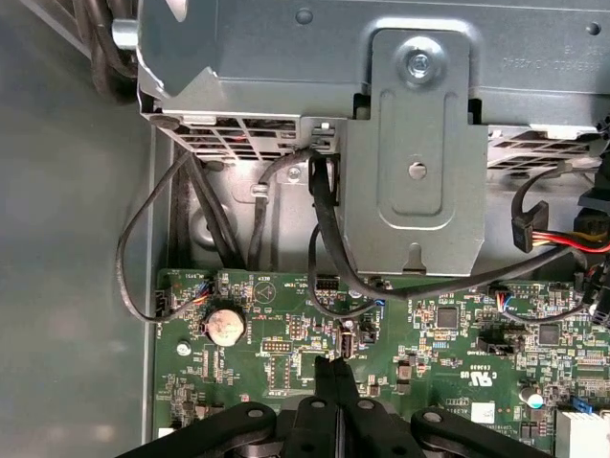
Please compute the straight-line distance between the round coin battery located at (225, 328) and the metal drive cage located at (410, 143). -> 137 mm
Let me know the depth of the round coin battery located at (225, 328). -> 205 mm
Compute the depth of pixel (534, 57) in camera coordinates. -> 132 mm
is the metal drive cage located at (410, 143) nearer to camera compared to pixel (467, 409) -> yes
